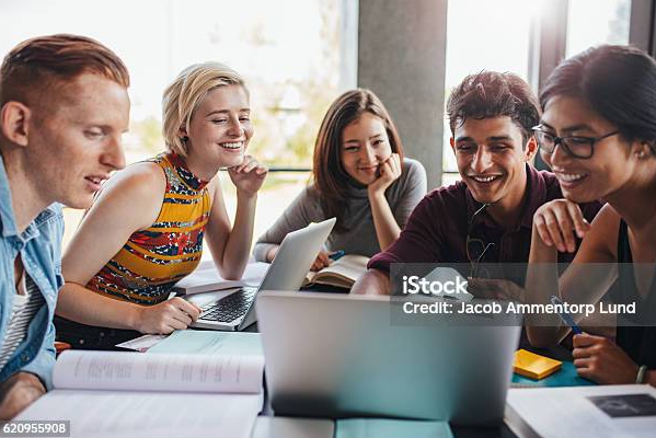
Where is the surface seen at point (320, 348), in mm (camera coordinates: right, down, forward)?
(-11, 178, 835)

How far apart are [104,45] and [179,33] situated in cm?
393

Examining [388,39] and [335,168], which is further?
[388,39]

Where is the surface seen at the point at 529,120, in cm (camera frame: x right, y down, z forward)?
(53, -26, 160)

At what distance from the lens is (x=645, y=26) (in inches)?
106

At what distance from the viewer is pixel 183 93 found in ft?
5.72

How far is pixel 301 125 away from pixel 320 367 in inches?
186

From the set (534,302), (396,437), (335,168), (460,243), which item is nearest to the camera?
(396,437)

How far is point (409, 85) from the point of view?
344cm

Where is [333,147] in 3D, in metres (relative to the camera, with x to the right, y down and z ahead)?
(0.02, -0.27, 2.31)

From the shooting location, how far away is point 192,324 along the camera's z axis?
52.0 inches

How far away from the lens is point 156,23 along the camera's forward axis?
474 cm

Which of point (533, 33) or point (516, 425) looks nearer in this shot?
point (516, 425)

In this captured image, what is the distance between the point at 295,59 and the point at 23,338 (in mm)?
4432

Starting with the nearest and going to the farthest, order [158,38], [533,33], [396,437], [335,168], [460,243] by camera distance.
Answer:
[396,437]
[460,243]
[335,168]
[533,33]
[158,38]

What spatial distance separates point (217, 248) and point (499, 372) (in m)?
1.41

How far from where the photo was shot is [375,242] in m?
2.35

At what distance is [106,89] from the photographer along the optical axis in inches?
43.1

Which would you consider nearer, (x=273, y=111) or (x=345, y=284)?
(x=345, y=284)

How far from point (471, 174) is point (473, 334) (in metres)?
0.86

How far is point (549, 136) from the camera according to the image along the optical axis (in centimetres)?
123

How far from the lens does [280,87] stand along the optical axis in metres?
5.38

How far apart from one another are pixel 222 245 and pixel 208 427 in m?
1.30
